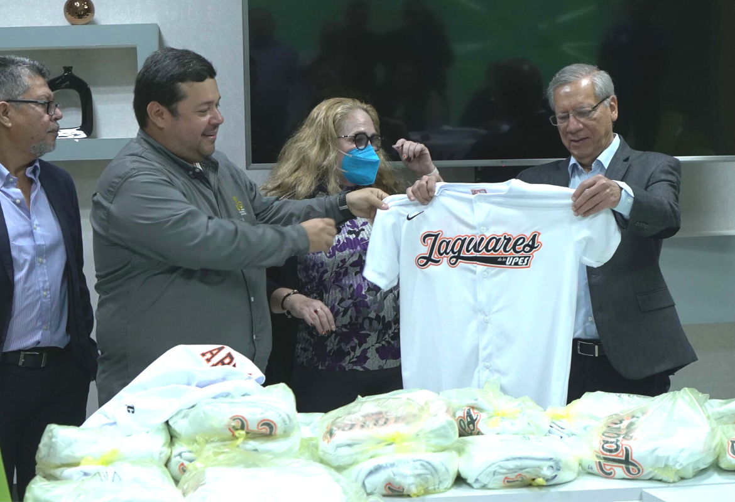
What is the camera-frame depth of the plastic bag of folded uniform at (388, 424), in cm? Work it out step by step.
Opposite edges: (317, 446), (456, 421)
Physical span parallel to the image plane ≈ 30.8 cm
Span in pixels = √((456 − 317)² + (446 − 421)²) = 141 px
Focal length ≈ 2040 px
Depth = focal length × physical span / span in pixels = 2040 × 30.8 / 141 = 445.6 cm
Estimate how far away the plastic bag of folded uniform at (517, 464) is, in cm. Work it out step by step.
Opposite edges: (458, 466), (578, 460)
Physical span parallel to the image plane ≈ 26.2 cm
Span in pixels = √((578 − 458)² + (466 − 460)²) = 120 px
Depth = focal length × physical span / span in pixels = 2040 × 26.2 / 120 = 445.4 cm
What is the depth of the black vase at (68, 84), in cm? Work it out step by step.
Opposite edges: (65, 66), (79, 139)
Physical span parallel to the image plane ≈ 21.3 cm
Span in pixels = √((79 − 65)² + (139 − 66)²) = 74 px
Depth = focal length × physical span / span in pixels = 2040 × 21.3 / 74 = 587.2 cm
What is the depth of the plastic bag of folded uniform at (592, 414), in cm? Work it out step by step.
Opposite edges: (549, 433), (644, 395)
Physical span parallel to the image plane ≈ 23.4 cm
Span in pixels = √((644 − 549)² + (433 − 395)²) = 102 px
Depth = focal length × physical span / span in pixels = 2040 × 23.4 / 102 = 468.0 cm
